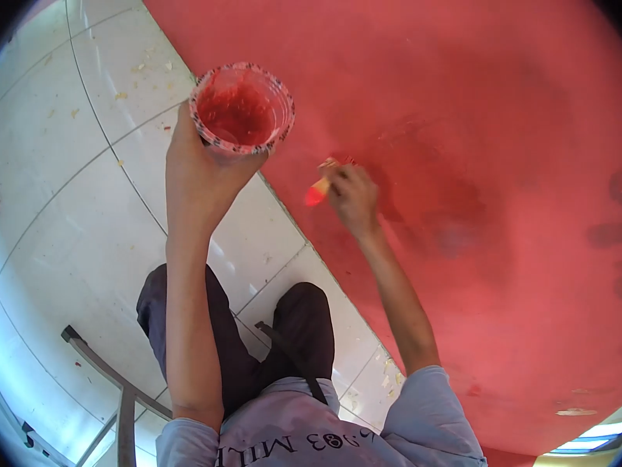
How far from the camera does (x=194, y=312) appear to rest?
0.655ft

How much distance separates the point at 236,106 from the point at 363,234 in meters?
0.269

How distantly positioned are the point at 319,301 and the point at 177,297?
50.3cm

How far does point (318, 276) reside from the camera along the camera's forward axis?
30.94 inches

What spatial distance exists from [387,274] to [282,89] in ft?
0.992

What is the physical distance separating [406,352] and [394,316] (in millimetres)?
67

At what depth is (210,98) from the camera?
0.617 ft

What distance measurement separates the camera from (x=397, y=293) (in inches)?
13.78

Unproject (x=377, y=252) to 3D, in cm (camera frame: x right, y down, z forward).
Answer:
(10.8, 2.9, 37.6)

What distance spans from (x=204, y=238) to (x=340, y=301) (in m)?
0.710

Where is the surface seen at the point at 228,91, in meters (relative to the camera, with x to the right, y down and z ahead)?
(-0.083, -0.143, 0.201)

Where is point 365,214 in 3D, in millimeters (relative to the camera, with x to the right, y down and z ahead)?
(88, -31, 378)

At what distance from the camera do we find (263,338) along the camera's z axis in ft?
2.184

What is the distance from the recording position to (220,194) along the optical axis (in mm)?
187

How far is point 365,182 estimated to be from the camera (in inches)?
14.48

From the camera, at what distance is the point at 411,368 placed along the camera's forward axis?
320mm

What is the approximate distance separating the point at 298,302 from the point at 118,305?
0.477 m

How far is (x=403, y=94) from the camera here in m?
0.297
